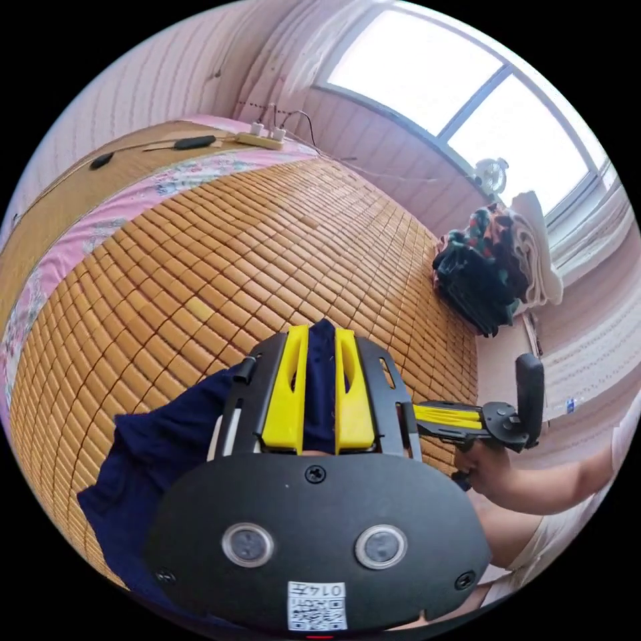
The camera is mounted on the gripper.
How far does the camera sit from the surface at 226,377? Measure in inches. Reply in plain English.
The estimated depth of the surface at 226,377 from the camera is 7.4 inches.
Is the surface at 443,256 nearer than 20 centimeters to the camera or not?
nope
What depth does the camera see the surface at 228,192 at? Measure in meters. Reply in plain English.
The estimated depth of the surface at 228,192 from the camera is 0.344 meters.
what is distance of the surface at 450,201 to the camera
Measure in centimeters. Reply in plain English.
Looking through the camera, the surface at 450,201 is about 97.7 centimeters away.
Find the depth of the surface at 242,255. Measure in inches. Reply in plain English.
Seen from the camera, the surface at 242,255 lies at a depth of 11.5 inches.
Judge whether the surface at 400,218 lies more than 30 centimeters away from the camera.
yep
